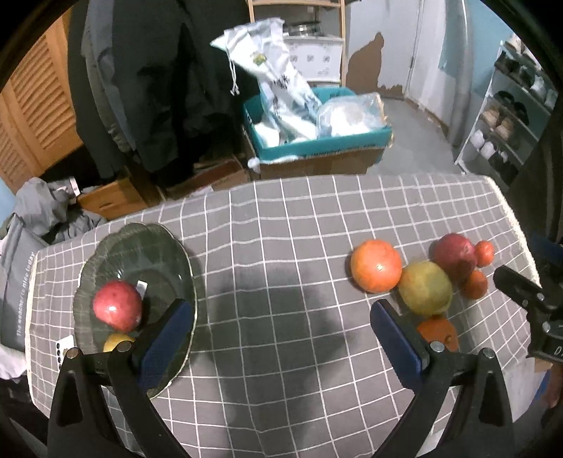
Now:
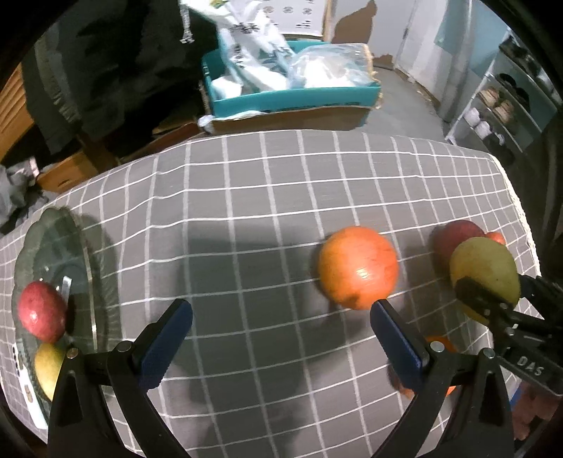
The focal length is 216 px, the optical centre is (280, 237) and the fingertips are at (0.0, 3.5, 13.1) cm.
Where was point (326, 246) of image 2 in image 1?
[356, 253]
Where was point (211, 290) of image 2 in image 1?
[282, 284]
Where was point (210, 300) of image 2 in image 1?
[281, 290]
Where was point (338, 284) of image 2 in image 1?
[363, 279]
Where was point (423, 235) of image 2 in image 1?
[424, 247]
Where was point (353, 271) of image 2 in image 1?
[373, 268]
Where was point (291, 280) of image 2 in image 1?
[333, 278]
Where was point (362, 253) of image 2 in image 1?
[379, 257]
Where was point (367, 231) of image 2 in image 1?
[382, 243]
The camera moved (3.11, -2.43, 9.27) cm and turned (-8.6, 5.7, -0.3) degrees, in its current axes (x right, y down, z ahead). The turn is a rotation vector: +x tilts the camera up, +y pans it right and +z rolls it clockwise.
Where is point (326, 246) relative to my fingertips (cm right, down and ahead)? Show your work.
Same point in image 1: (356, 253)
Lens distortion: small
With the camera's turn undone = (356, 253) rotated by (8.6, -5.7, 0.3) degrees = (333, 221)
Shift in y = 221 − 246 = -25 px
Pixels from centre = 221 − 237 = -16 px
Depth = (focal length × move down − pixels from centre × move ahead) ÷ shift = (216 × (-2.43) − (-16) × 9.27) ÷ (-25) = (-524.88 − (-148.32)) ÷ (-25) = -376.56 ÷ (-25) = 15.1 cm
Right of the camera = (x − centre x) × depth ÷ focal length = (326 − 280) × 15.1 ÷ 216 = 3.2 cm
Down from the camera = (y − centre y) × depth ÷ focal length = (246 − 237) × 15.1 ÷ 216 = 0.6 cm
From the fingertips = (right, down, depth) − fingertips = (3.2, 0.6, 15.1) − (0.0, 3.5, 13.1) = (3.2, -2.9, 2.0) cm
Between the fingers? no
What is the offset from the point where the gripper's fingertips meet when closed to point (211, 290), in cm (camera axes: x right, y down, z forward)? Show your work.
Same point in image 1: (282, 284)
Lens distortion: too large to triangulate
Depth ≈ 16.0 cm
Right of the camera ≈ -5.4 cm
Down from the camera ≈ 4.2 cm
From the fingertips = (right, down, depth) − fingertips = (-5.4, 4.2, 16.0) − (0.0, 3.5, 13.1) = (-5.4, 0.7, 2.9) cm
Between the fingers? no
